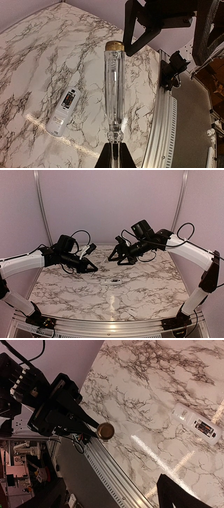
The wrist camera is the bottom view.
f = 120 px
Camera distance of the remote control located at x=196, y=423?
The camera is 234 mm from the remote control located at x=196, y=423.
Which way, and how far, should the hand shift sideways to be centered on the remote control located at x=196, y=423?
204 mm to the right.
